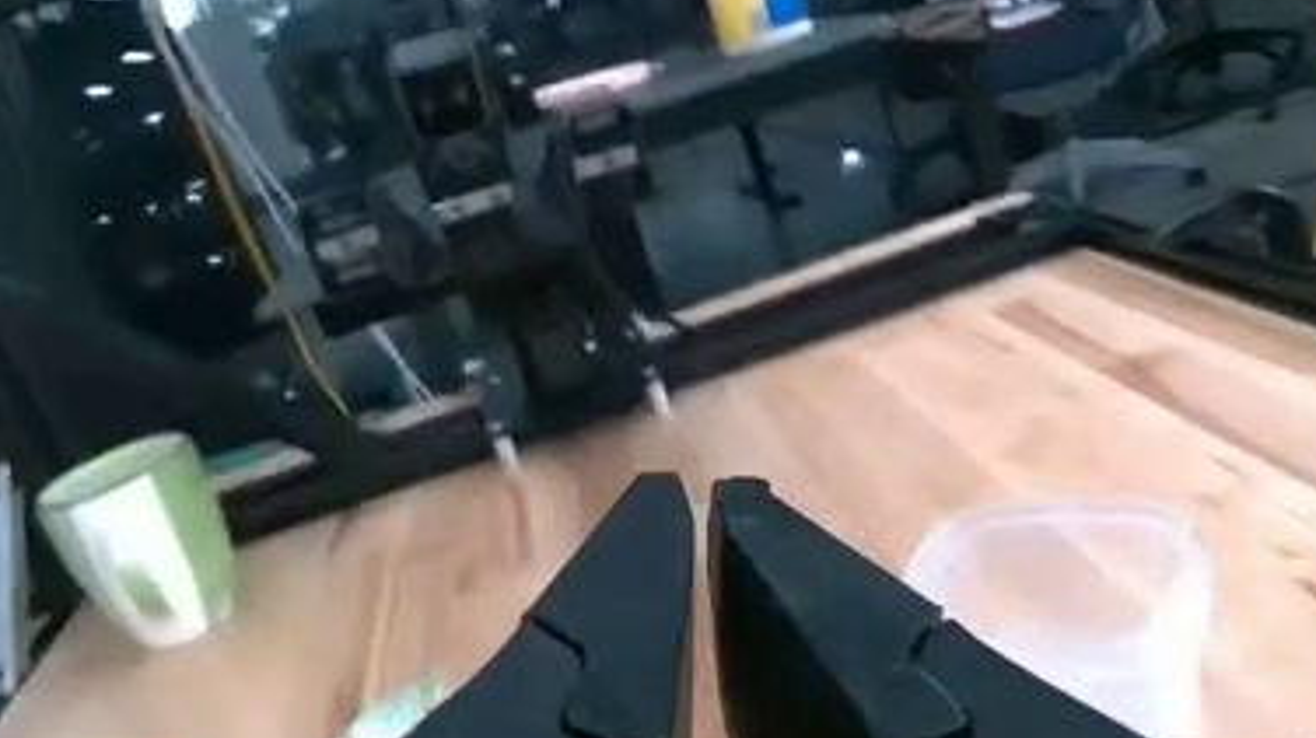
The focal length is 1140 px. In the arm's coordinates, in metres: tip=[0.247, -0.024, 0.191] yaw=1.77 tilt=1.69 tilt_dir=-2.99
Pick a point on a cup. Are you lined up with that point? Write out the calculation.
Cup: at (1069, 582)
Spot straight below the gripper: below the picture
Offset right in the picture: about 0.110 m
Offset up in the picture: about 0.295 m
Picture right, in the arm's axes = (cos(yaw), sin(yaw)) = (cos(1.77), sin(1.77)) = (-0.198, 0.980)
Picture up, in the arm's axes = (-sin(yaw), cos(yaw)) = (-0.980, -0.198)
Move = offset right * picture right + offset up * picture up = 0.110 * (-0.198, 0.980) + 0.295 * (-0.980, -0.198) = (-0.311, 0.049) m
New position = tip + move = (0.247, -0.024) + (-0.311, 0.049) = (-0.064, 0.025) m
Distance to move = sqrt((-0.311)^2 + 0.049^2) = 0.315 m
Lined up (within 0.02 m)? 0.315 >= 0.02, so no
